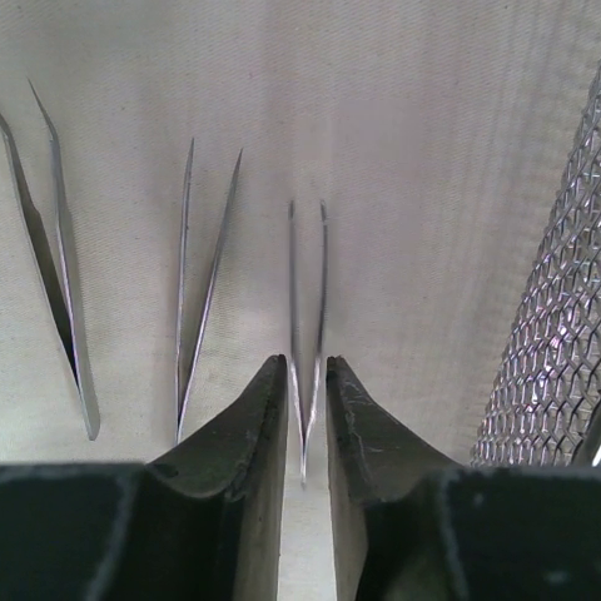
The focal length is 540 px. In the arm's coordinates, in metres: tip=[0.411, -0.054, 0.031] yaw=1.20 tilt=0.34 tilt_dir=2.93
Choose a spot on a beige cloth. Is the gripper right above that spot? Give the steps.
Beige cloth: pixel (400, 105)
Where the gripper would land: (309, 337)
Error right in the image: about 0.021 m
Error up in the image: about 0.067 m
Image right, in the arm's axes = (cos(yaw), sin(yaw)) = (cos(1.20), sin(1.20)) = (0.362, 0.932)
Image up, in the arm's axes = (-sin(yaw), cos(yaw)) = (-0.932, 0.362)
Move = error right * image right + error up * image up = 0.021 * (0.362, 0.932) + 0.067 * (-0.932, 0.362) = (-0.055, 0.044) m
Target = tip + move = (0.411, -0.054) + (-0.055, 0.044) = (0.356, -0.010) m
Length of the move = sqrt((-0.055)^2 + 0.044^2) = 0.070 m
Lined up (within 0.02 m)? 0.070 >= 0.02, so no
